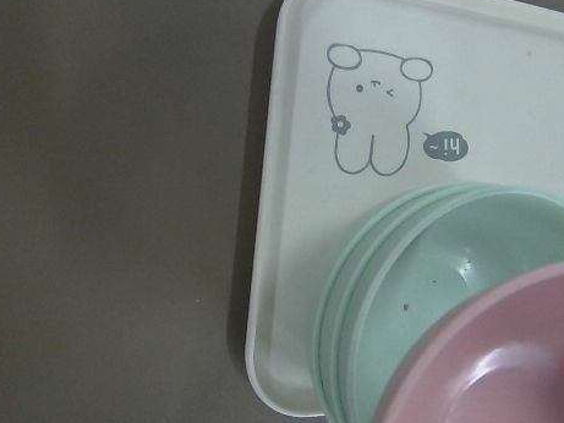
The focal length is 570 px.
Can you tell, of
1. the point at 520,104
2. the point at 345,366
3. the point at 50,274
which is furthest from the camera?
the point at 520,104

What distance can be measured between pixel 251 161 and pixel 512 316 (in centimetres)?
13.4

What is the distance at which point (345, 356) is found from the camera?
0.688ft

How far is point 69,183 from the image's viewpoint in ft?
0.812

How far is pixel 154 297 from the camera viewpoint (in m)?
0.265

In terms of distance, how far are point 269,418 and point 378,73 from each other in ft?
0.600

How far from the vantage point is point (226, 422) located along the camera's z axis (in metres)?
0.283

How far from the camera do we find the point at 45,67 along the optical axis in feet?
0.783

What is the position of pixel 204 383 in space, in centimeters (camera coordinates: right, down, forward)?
(-3.7, 8.3, 27.7)

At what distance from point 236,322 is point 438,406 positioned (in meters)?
0.107

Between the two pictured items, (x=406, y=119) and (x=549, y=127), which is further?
(x=549, y=127)

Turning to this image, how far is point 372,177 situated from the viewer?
0.950ft

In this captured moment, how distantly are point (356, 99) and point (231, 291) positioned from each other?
113 mm

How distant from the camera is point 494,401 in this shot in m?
0.215

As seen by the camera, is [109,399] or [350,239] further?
[350,239]

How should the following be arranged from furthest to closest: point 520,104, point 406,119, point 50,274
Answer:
point 520,104 > point 406,119 > point 50,274

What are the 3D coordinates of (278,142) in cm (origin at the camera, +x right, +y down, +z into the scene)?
(-0.2, -3.3, 27.1)

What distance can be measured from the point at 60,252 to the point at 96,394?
0.219ft

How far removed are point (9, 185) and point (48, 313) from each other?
5.7 centimetres

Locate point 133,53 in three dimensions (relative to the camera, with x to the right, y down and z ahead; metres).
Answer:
(-0.063, -0.068, 0.248)

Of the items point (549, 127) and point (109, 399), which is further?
point (549, 127)

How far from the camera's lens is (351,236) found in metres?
0.290

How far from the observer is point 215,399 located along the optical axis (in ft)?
0.919
